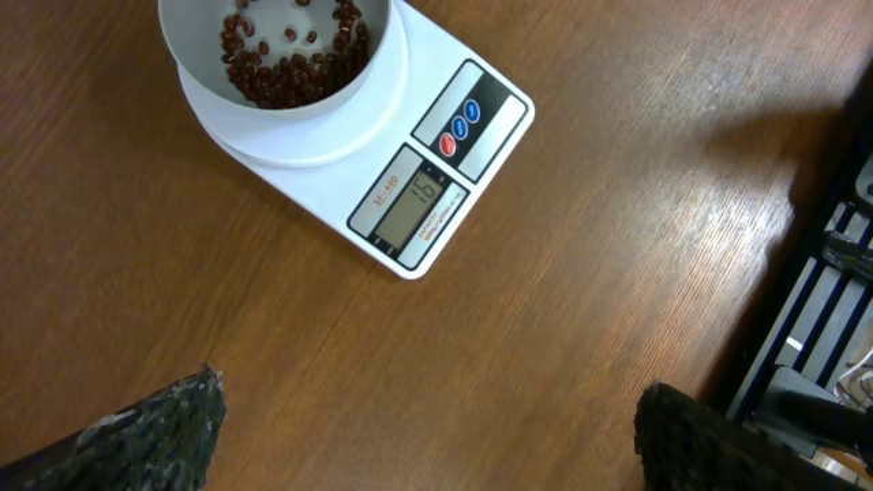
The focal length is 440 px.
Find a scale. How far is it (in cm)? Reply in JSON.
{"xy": [386, 165], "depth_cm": 29.3}
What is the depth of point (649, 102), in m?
0.332
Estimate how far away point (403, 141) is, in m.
0.295
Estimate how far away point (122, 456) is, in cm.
6.5
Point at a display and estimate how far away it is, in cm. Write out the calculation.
Location: (416, 199)
Opposite edges: (386, 240), (432, 179)
Apparent size = sqrt((432 - 386)^2 + (240 - 179)^2) = 76 px
Actual size: about 5.1 cm
Distance = focal length * actual size / apparent size = 440 * 5.1 / 76 = 29.5 cm
